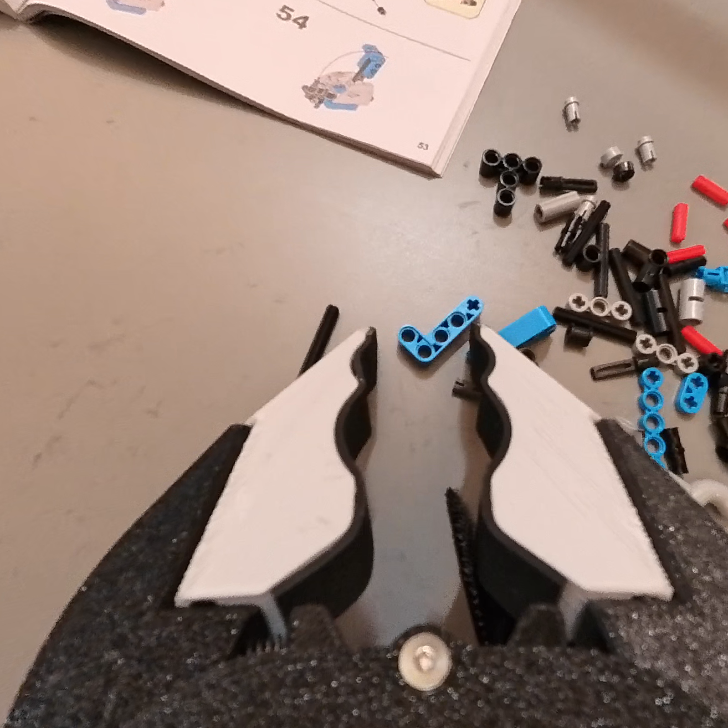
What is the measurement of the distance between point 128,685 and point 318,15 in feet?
0.76

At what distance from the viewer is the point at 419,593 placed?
13.9cm

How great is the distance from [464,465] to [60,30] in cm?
24.0

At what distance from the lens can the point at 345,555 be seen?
70 millimetres

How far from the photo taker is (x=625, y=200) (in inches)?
6.56

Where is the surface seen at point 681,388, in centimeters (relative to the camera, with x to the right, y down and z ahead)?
(11.5, 0.9, 14.3)

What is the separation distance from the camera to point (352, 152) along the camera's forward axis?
18.4 cm

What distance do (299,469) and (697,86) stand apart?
0.756 ft

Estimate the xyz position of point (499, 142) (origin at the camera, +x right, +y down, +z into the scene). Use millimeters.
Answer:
(58, -91, 179)

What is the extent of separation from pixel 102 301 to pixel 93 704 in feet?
0.48

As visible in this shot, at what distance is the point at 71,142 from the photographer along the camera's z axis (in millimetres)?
195

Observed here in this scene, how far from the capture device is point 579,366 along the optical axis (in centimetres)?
15.2

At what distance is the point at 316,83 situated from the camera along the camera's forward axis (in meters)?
0.19

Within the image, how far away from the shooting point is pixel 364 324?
0.16 m

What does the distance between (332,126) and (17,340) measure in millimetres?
137

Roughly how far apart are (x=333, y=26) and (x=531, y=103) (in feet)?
0.29

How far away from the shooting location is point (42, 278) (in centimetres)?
18.0

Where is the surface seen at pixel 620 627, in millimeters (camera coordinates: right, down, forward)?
(34, 35, 53)
